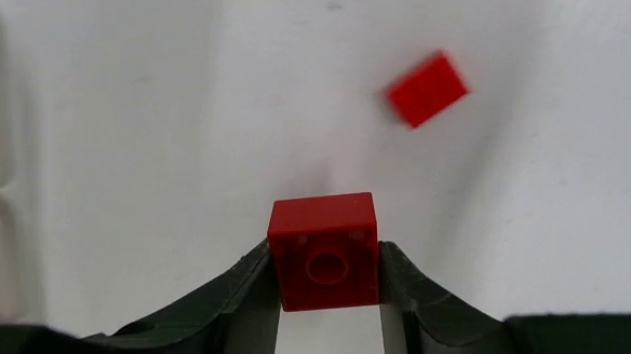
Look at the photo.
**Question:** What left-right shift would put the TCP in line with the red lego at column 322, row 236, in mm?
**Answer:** 1 to the left

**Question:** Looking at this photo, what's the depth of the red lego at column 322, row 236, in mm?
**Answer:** 124

